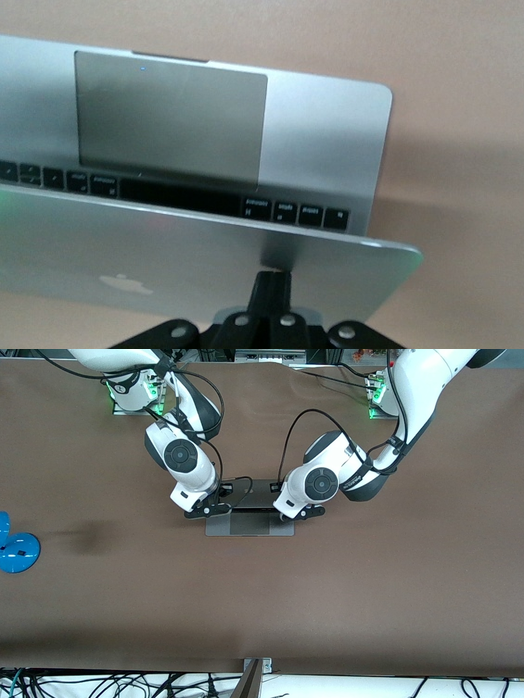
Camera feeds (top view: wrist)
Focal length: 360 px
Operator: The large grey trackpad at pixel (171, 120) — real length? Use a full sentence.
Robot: The object referred to as the large grey trackpad at pixel (171, 120) is roughly 13.6 centimetres long.
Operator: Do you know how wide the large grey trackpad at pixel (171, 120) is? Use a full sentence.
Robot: A gripper closing on the large grey trackpad at pixel (171, 120) needs an opening of about 8.1 centimetres.
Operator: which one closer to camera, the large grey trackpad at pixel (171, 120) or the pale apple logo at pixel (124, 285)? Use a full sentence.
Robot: In this photo, of the large grey trackpad at pixel (171, 120) and the pale apple logo at pixel (124, 285), the one closer to the camera is the pale apple logo.
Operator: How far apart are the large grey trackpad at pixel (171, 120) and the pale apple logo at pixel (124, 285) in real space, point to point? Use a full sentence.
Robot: The distance from the large grey trackpad at pixel (171, 120) to the pale apple logo at pixel (124, 285) is 11.2 centimetres.
